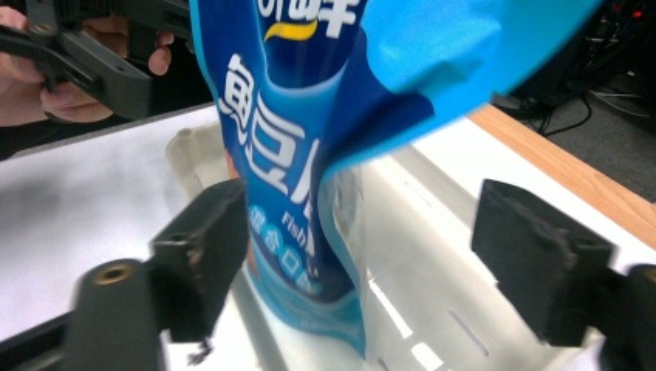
**Question:** Check whether the distance from the camera to pixel (x=215, y=76) exceeds 12 cm. Reply YES or NO.
**Answer:** YES

**Question:** Can you tell how far pixel (x=512, y=231) is from the camera, in centimeters? Digits only.
**Answer:** 8.1

**Question:** In this picture, how far from the camera is pixel (x=254, y=169), in centimeters? Digits only.
**Answer:** 15.5

**Question:** Depth estimate for pixel (x=249, y=153), please. Give it in centimeters. Digits only.
**Answer:** 15.4

**Question:** Next, the distance between pixel (x=254, y=194) and pixel (x=215, y=76). Give it in centimeters. Digits only.
**Answer:** 5.9

**Question:** Depth estimate for pixel (x=254, y=194), please. Give it in centimeters. Digits only.
**Answer:** 16.2

